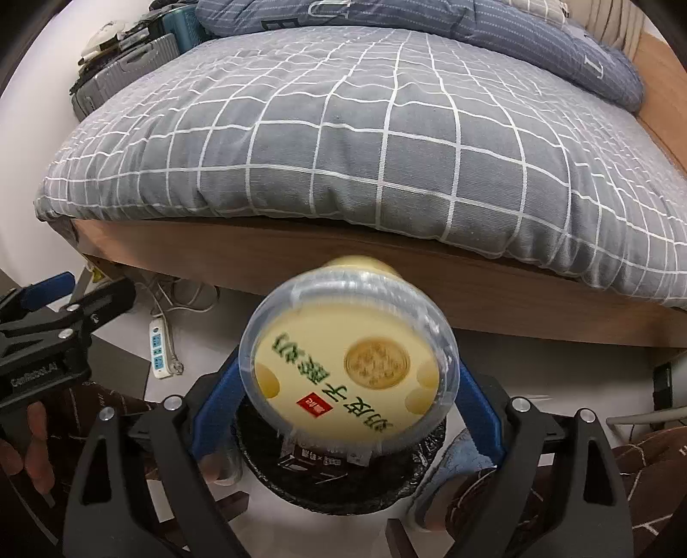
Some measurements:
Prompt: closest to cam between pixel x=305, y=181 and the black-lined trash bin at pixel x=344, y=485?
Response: pixel x=305, y=181

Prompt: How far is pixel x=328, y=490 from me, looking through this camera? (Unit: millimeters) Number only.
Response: 282

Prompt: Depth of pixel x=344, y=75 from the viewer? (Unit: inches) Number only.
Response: 8.1

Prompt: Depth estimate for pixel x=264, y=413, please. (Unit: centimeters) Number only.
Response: 9.5

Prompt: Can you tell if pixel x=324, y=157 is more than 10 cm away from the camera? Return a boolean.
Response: true

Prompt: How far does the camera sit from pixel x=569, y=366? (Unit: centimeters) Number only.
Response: 53.3

